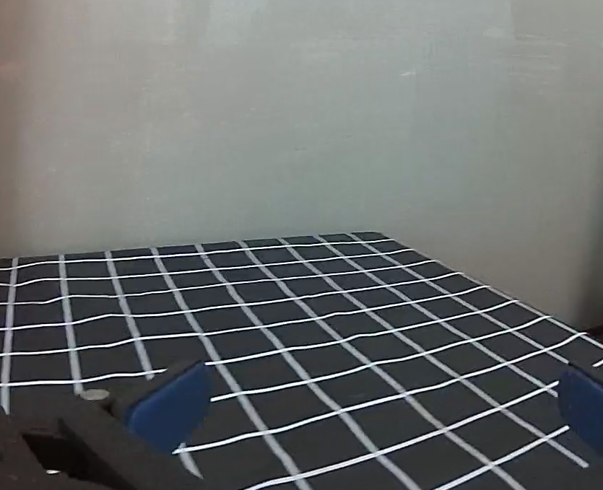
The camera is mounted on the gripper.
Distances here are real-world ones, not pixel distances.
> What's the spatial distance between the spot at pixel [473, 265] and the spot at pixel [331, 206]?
It comes to 26.4 centimeters.
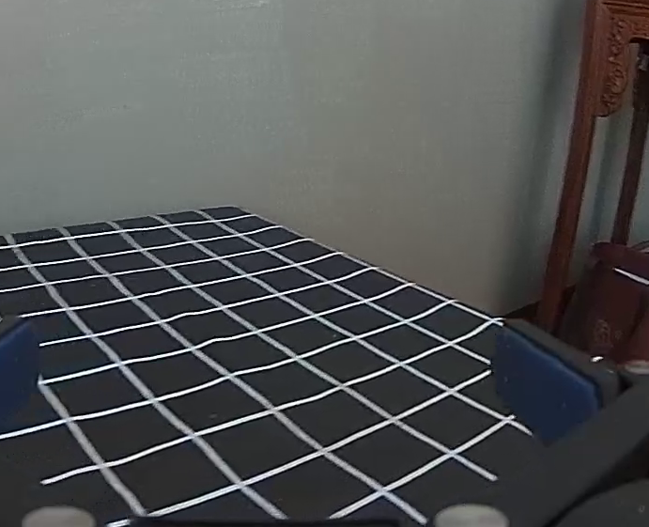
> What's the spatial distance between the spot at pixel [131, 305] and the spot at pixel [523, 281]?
It comes to 81.2 centimeters.
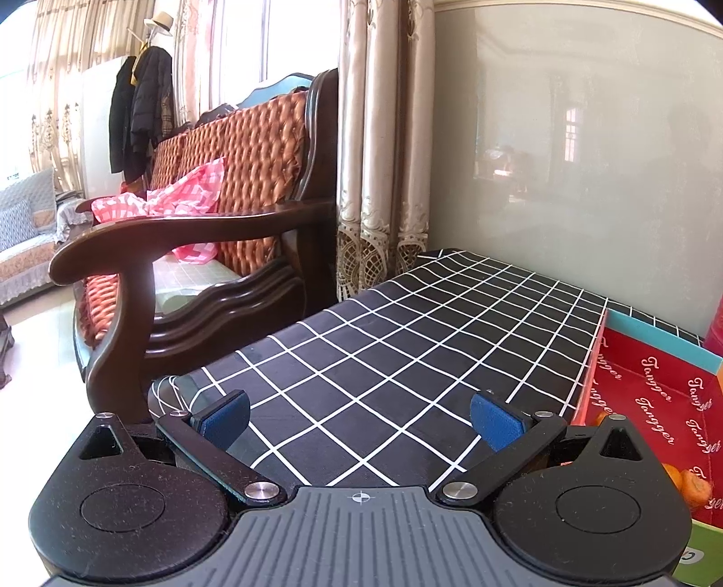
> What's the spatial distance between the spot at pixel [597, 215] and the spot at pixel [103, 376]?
It comes to 86.1 centimeters.
